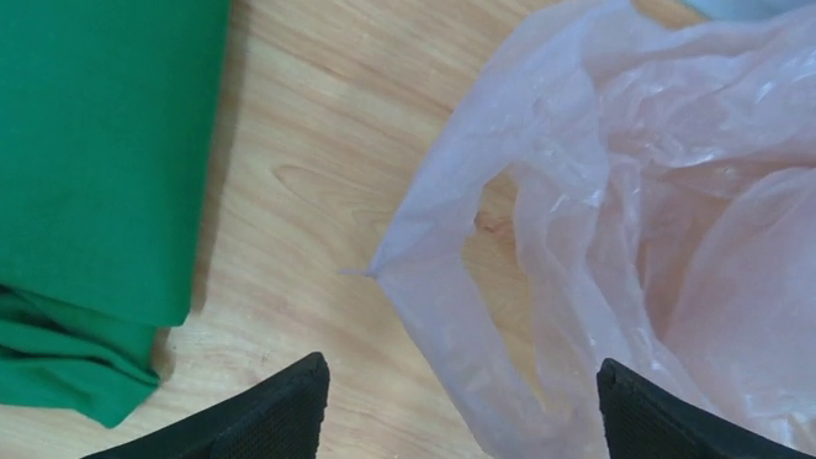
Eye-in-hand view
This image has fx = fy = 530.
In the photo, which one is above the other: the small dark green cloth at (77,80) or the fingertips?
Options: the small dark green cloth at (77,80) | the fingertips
the small dark green cloth at (77,80)
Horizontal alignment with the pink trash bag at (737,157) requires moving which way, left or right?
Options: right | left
right
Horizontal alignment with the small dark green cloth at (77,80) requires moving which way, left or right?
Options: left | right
left
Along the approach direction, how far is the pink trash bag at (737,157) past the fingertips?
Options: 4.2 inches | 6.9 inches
4.2 inches
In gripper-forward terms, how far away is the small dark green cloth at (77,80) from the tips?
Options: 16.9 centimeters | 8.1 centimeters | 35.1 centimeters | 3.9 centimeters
8.1 centimeters
